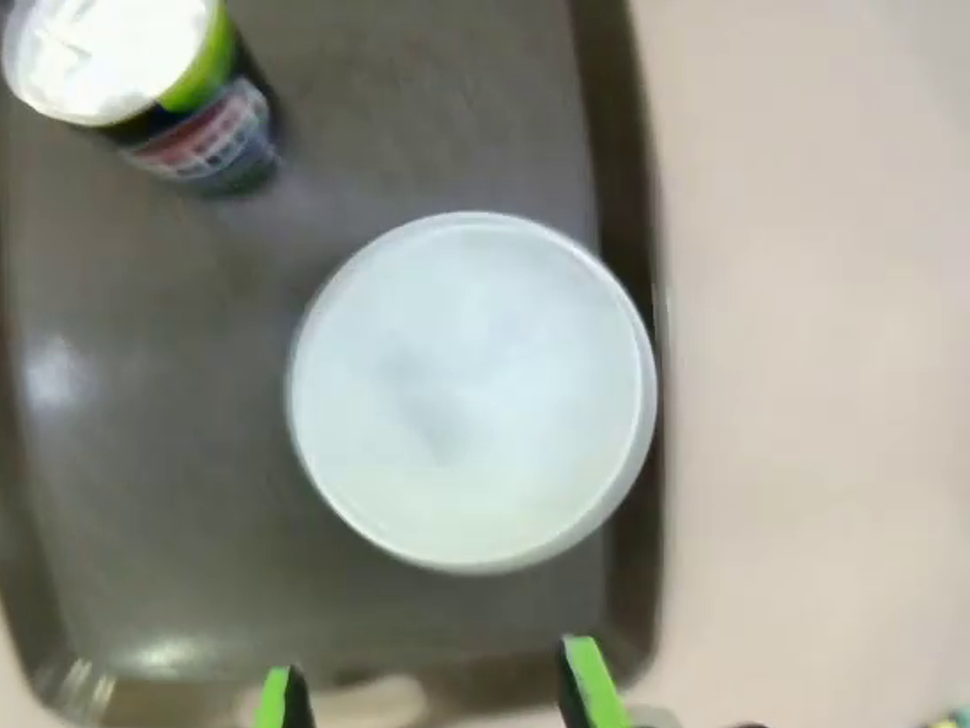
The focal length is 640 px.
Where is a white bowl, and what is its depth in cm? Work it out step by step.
Position in the image: (473, 392)
Opposite edges: (345, 522), (603, 264)
Size in pixels = sqrt((603 - 345)**2 + (522 - 264)**2) = 365 px
Physical size ~ 11.7 cm
Depth = focal length * physical size / size in pixels = 640 * 11.7 / 365 = 20.5 cm
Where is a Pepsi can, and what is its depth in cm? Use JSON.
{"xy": [140, 80], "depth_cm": 12.2}
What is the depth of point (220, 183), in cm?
21.2
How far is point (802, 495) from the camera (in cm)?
26.3
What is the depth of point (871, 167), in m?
0.228
